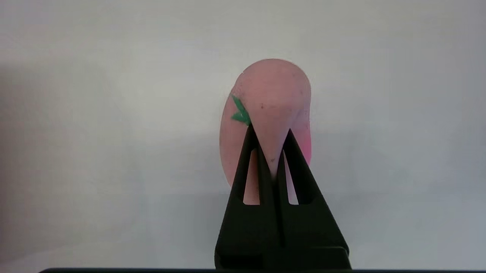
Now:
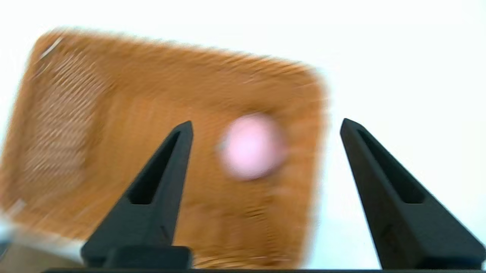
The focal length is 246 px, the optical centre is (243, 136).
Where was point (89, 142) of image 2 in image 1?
out of view
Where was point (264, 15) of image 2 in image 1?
out of view
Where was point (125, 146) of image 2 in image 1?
out of view
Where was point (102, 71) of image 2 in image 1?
out of view
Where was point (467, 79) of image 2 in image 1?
out of view
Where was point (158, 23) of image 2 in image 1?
out of view
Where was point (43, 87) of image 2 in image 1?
out of view
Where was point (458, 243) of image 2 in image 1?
on the gripper
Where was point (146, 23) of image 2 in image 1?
out of view
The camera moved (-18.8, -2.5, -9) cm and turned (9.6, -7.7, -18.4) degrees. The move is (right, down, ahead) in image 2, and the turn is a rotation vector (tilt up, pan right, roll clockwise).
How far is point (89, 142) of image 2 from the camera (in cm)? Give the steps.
Same point in image 1: out of view, so can't triangulate
Estimated depth ≈ 31.7 cm
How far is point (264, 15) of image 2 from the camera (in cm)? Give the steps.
Same point in image 1: out of view, so can't triangulate
Estimated depth ≈ 33.9 cm
